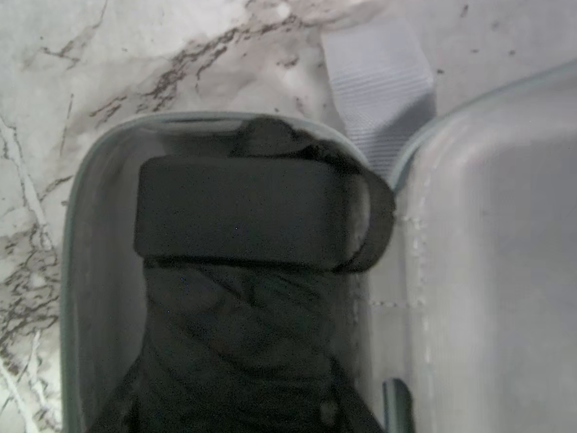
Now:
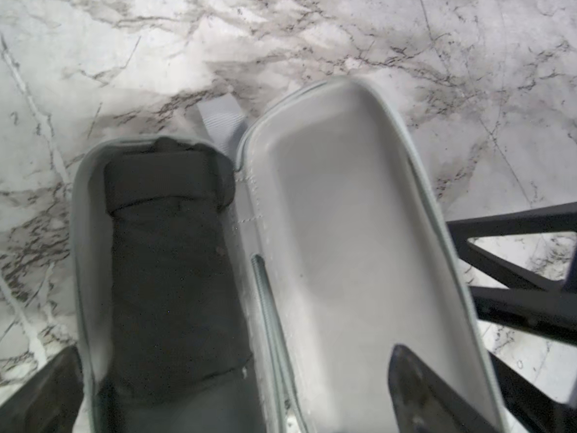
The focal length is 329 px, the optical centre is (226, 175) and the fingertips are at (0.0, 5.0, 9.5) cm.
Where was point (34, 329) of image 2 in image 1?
[28, 410]
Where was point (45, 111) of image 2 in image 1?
[10, 123]
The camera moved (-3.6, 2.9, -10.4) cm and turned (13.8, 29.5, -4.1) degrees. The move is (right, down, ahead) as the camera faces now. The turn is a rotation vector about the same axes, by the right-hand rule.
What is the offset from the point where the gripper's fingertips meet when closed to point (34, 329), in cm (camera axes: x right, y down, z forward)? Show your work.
In image 1: (28, 410)
Lens distortion: small
With the camera's turn undone = (28, 410) rotated by (-13.8, -29.5, 4.1) degrees = (-662, 891)
Parallax in x = -662 − 34 = -696 px
Pixels from centre = -662 − 226 = -888 px
Depth = (focal length × move right − pixels from centre × move ahead) ÷ parallax = (329 × (-3.6) − (-888) × (-10.4)) ÷ (-696) = (-1184.4 − 9235.2) ÷ (-696) = -10419.6 ÷ (-696) = 15.0 cm
Right of the camera ≈ -8.9 cm
Down from the camera ≈ 6.5 cm
From the fingertips = (right, down, depth) − fingertips = (-8.9, 6.5, 15.0) − (0.0, 5.0, 9.5) = (-8.9, 1.5, 5.5) cm
Would the fingertips close on that exact spot? no
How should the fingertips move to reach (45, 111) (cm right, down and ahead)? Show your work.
In image 1: (10, 123)
Lens distortion: small
With the camera's turn undone = (10, 123) rotated by (-13.8, -29.5, 4.1) degrees = (-391, 159)
Parallax in x = -391 − 45 = -436 px
Pixels from centre = -391 − 226 = -617 px
Depth = (focal length × move right − pixels from centre × move ahead) ÷ parallax = (329 × (-3.6) − (-617) × (-10.4)) ÷ (-436) = (-1184.4 − 6416.8) ÷ (-436) = -7601.2 ÷ (-436) = 17.4 cm
Right of the camera ≈ -9.6 cm
Down from the camera ≈ -3.2 cm
From the fingertips = (right, down, depth) − fingertips = (-9.6, -3.2, 17.4) − (0.0, 5.0, 9.5) = (-9.6, -8.2, 7.9) cm
Would the fingertips close on that exact spot? no
